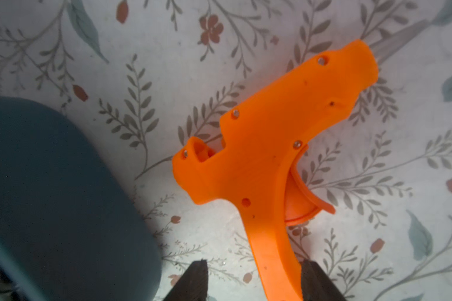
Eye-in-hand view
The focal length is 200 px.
how much do i slide the jaws over and up or down so they're lined up on the orange hot melt glue gun
[A] 3 mm to the left and 40 mm up [B] 3 mm to the left and 40 mm down

A

Would the hand remain short of the orange hot melt glue gun following a 36 mm forward move along its axis?
[A] Yes [B] No

B

